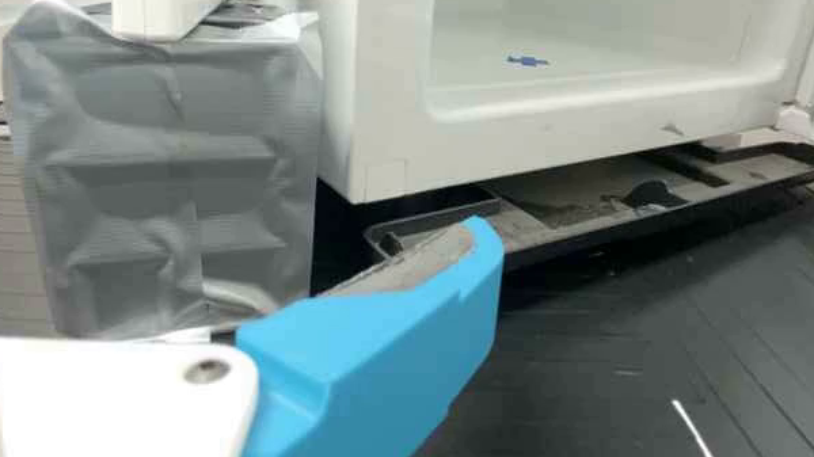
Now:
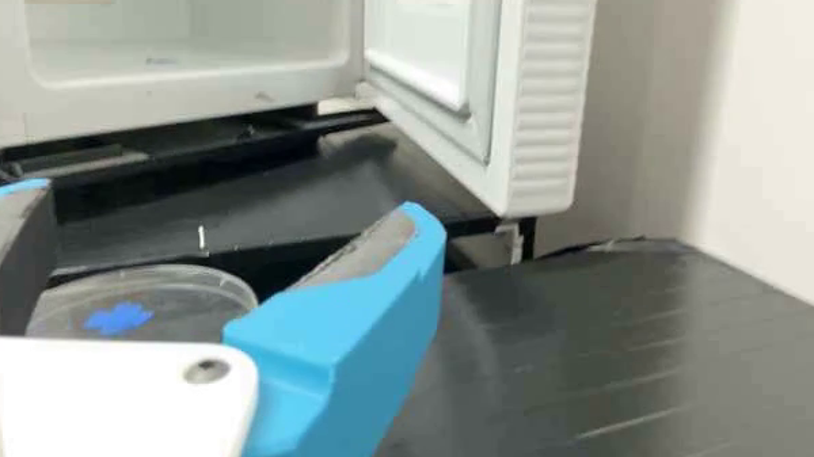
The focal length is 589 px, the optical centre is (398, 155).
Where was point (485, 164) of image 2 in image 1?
out of view
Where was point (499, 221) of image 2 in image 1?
out of view
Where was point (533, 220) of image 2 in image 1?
out of view
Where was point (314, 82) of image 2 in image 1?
[731, 106]
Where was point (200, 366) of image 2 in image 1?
on the gripper
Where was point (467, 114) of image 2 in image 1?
out of view
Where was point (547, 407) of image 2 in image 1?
out of view
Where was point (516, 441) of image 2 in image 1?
out of view
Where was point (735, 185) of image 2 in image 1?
out of view
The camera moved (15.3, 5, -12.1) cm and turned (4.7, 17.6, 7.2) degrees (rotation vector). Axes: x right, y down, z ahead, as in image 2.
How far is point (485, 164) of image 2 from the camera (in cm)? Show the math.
Match in image 1: out of view, so can't triangulate
Depth: about 28.3 cm
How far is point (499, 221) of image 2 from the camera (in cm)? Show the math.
Match in image 1: out of view, so can't triangulate
Depth: about 36.9 cm
